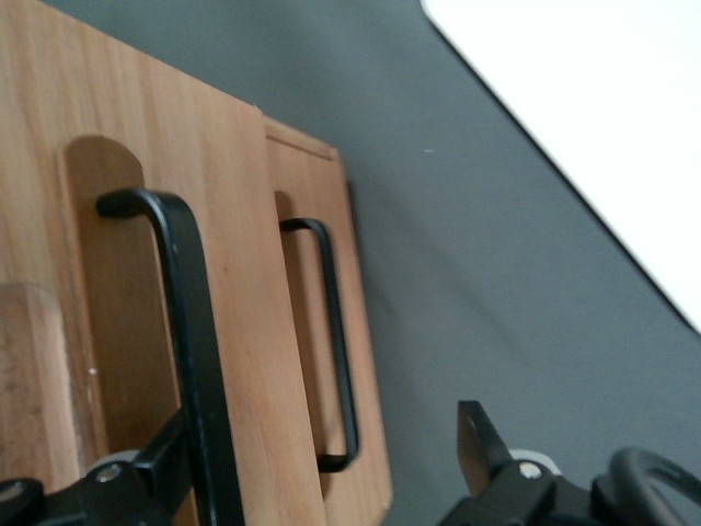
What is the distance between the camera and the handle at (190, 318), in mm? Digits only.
121
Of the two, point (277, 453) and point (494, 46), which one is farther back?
point (494, 46)
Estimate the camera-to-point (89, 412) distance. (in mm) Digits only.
131
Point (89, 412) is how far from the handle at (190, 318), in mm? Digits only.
48
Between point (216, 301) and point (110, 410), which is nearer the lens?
point (110, 410)
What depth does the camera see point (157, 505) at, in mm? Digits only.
81
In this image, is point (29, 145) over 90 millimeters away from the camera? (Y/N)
Y
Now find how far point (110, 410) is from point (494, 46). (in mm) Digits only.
365
